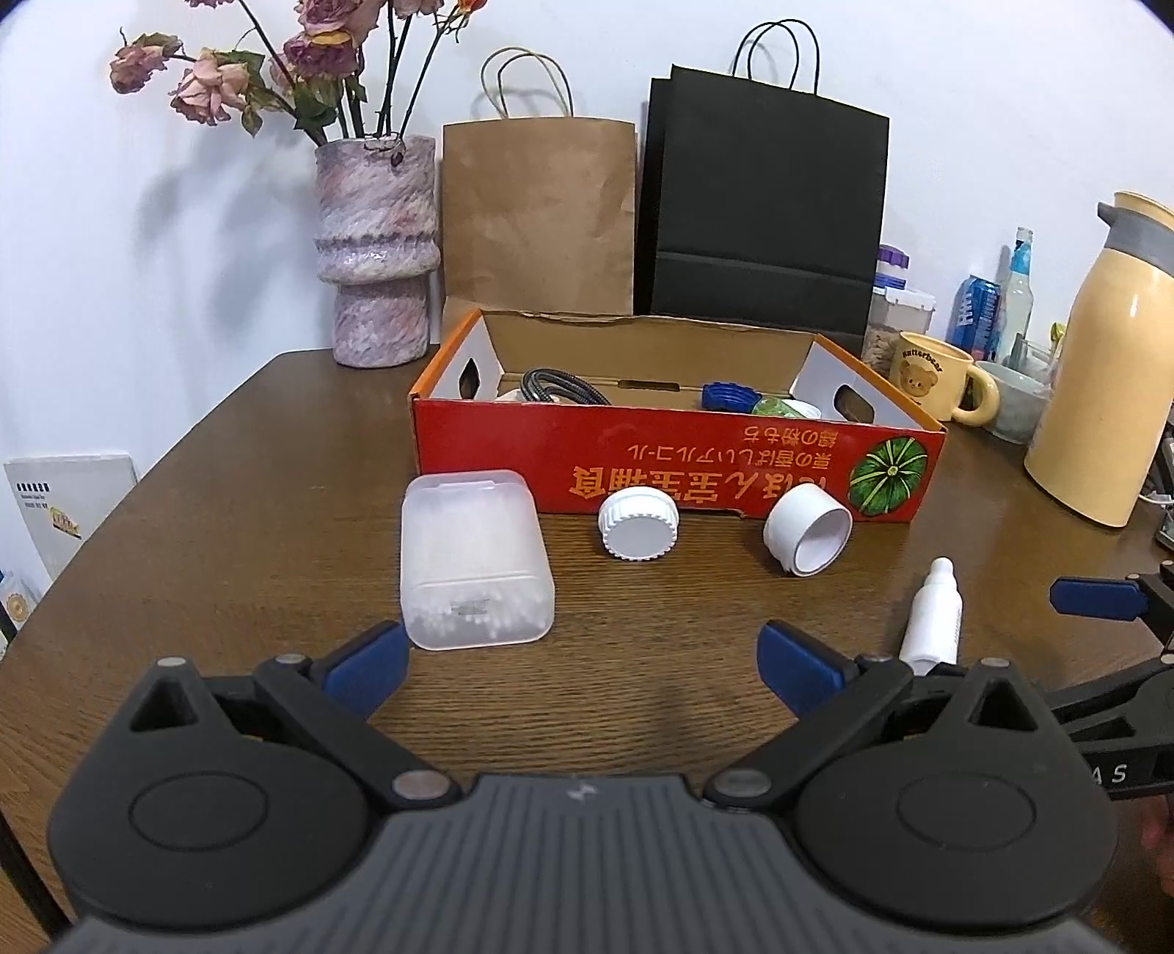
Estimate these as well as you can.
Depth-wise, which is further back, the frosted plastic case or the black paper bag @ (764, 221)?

The black paper bag

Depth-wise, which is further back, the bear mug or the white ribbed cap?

The bear mug

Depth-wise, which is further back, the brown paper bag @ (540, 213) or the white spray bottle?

The brown paper bag

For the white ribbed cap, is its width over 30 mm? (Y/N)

Y

